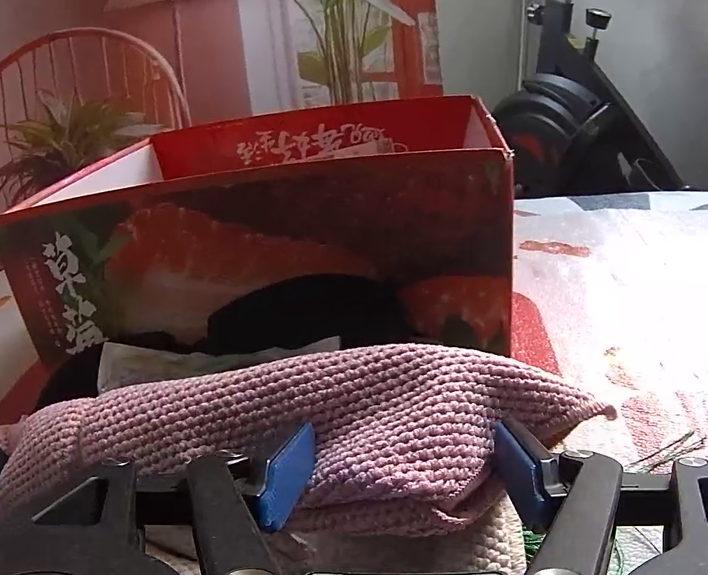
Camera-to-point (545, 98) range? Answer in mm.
1057 mm.
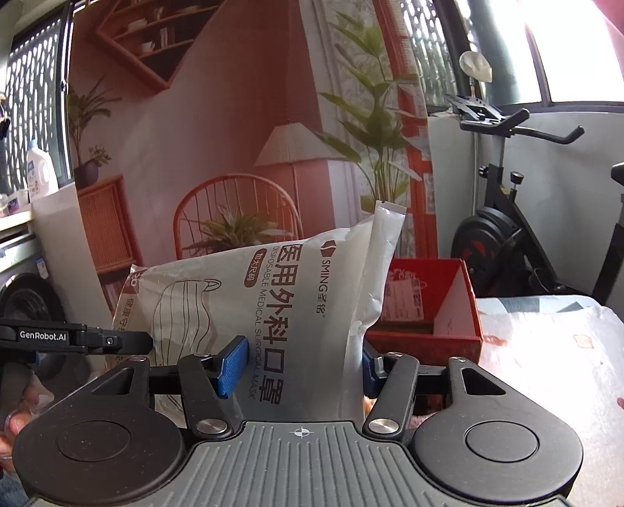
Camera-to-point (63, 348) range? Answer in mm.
131 mm.
